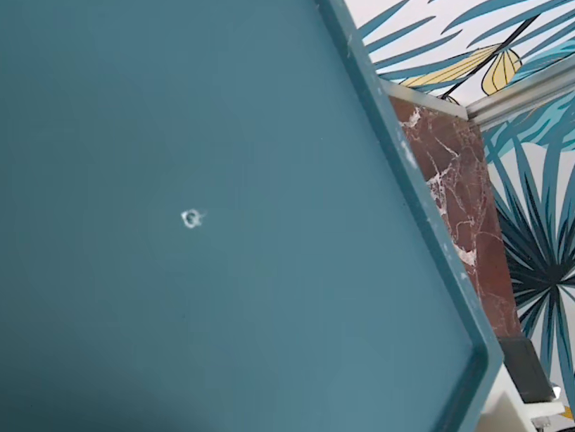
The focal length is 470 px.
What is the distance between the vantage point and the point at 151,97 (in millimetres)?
103

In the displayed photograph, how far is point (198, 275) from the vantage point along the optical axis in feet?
0.327

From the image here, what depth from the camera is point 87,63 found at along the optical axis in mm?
94

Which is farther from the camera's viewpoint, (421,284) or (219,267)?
(421,284)

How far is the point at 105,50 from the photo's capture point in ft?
0.320

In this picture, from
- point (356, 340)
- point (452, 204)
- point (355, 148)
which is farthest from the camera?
point (452, 204)

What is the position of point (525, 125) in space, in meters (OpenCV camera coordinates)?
(0.368, -0.126, 0.788)

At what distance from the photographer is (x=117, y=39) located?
0.100 metres

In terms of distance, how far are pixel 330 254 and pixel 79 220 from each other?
0.069m

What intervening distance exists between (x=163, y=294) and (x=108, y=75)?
43mm

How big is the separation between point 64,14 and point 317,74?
0.074 m

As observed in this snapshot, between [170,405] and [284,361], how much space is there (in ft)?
0.104

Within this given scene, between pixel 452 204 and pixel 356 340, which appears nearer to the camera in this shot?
pixel 356 340

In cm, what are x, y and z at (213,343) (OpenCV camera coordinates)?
(-1.6, 2.6, 9.8)

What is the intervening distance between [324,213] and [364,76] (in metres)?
0.049

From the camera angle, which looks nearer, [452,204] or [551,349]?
[452,204]

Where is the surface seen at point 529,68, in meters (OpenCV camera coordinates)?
(0.346, -0.195, 0.738)

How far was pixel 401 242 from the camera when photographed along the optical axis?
156mm

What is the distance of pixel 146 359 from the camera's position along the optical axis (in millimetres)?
86

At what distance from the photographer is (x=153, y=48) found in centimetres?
10.7

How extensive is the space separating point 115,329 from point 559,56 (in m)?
0.787

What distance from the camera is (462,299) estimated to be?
6.62 inches

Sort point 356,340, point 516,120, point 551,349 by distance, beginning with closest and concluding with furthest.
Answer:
point 356,340 → point 551,349 → point 516,120
